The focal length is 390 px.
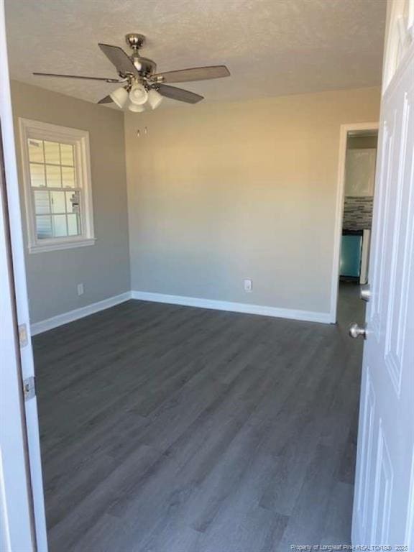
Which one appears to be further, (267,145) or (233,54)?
(267,145)

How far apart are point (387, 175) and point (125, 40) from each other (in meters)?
2.43

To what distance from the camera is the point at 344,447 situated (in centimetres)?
225

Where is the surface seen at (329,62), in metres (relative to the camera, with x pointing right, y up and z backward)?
(1.03, 1.80, -3.26)

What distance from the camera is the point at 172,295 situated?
213 inches

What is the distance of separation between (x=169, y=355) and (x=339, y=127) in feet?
9.75

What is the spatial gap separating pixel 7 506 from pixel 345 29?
3.13 meters

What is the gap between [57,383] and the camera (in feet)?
10.1

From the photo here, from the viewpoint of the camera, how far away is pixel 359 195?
6.46 meters

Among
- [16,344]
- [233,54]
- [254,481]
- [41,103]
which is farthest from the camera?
[41,103]

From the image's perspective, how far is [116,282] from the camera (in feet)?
17.6

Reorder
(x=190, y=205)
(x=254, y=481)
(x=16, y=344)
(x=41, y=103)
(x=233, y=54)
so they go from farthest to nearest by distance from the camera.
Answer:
1. (x=190, y=205)
2. (x=41, y=103)
3. (x=233, y=54)
4. (x=254, y=481)
5. (x=16, y=344)

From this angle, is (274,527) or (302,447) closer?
(274,527)

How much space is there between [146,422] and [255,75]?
314 centimetres

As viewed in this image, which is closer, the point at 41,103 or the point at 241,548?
the point at 241,548

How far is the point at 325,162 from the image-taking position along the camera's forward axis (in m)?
4.26

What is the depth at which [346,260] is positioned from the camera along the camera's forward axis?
6.73m

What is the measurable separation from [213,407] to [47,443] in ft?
3.52

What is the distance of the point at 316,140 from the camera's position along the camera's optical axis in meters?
4.26

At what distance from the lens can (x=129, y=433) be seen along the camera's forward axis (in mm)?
2412

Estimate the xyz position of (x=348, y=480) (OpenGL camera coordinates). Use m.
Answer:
(0.73, -1.05, -1.98)

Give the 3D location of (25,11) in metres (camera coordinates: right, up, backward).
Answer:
(-1.12, 1.63, -2.39)

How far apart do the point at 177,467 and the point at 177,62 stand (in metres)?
3.08
